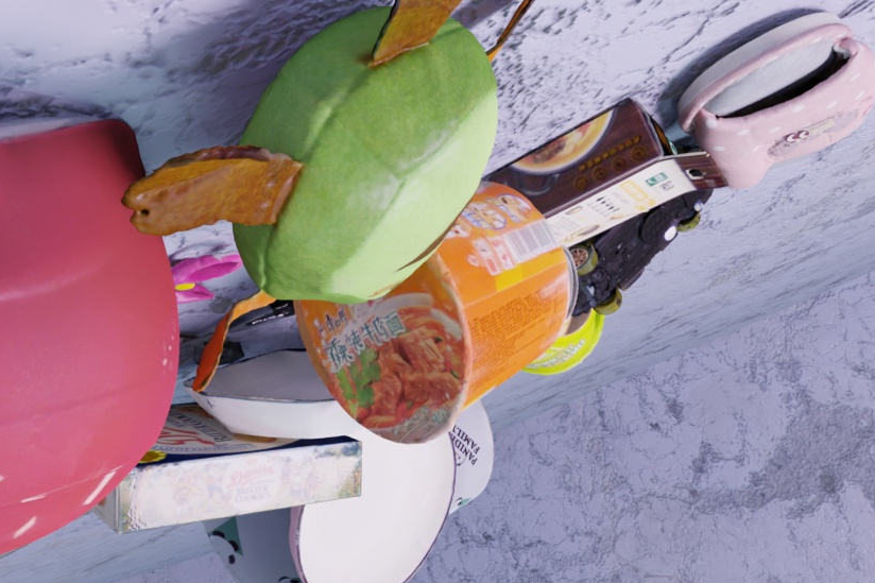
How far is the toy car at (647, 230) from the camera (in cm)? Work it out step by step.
Opposite edges: (717, 169), (571, 326)
Physical span ≈ 16.2 cm
Span in the image = √((717 - 571)² + (326 - 169)²) = 214 px
Focal length ≈ 970 px
Depth = focal length × physical span / span in the image = 970 × 16.2 / 214 = 73.4 cm
